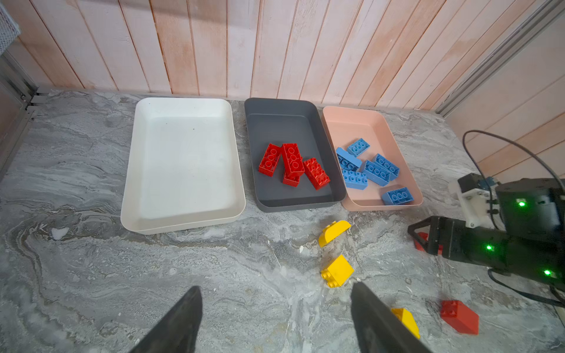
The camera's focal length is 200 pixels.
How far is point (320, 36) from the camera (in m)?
0.470
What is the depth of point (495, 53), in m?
0.582
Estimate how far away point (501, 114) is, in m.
0.598
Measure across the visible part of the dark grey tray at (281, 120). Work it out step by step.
Actual size: about 18.6 cm
Opposite edges: (251, 157), (332, 147)
Apparent size = sqrt((332 - 251)^2 + (157 - 147)^2) = 82 px
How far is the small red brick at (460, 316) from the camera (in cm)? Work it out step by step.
Actual size: about 4.3 cm
Opposite edges: (452, 327), (468, 307)
Apparent size = sqrt((468 - 452)^2 + (327 - 307)^2) = 26 px
Depth = focal length * actual size / apparent size = 200 * 4.3 / 26 = 33.1 cm
